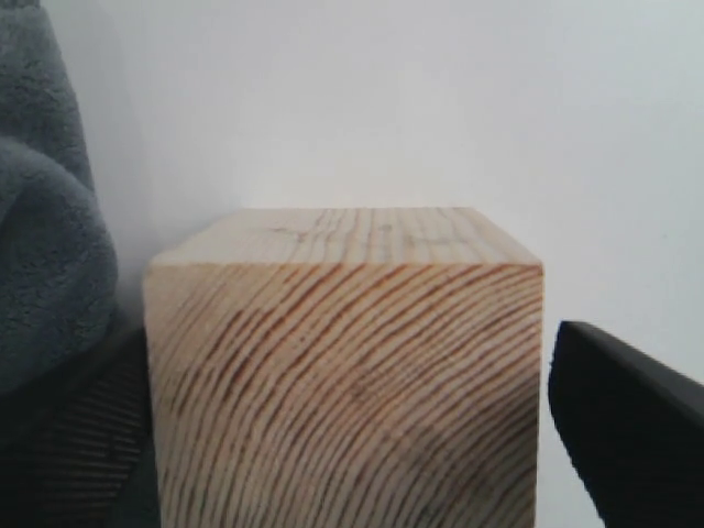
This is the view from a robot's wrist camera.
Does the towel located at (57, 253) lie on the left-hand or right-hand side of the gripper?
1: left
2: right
1
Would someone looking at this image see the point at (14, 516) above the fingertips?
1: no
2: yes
1
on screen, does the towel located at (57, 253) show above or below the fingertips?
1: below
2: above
2
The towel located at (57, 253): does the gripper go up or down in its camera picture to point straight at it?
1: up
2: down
1
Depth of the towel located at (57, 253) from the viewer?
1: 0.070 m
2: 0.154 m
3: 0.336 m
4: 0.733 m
2
